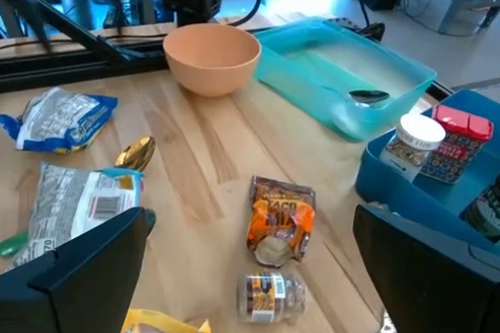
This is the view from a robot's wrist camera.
What sign is the small can seen at (468, 128)'s horizontal offset from centre if leftward counts as positive, negative or positive?
Negative.
Hit the small can seen at (468, 128) sideways toward the nearest side edge of the frame. Which way is that, left or right?
Right.
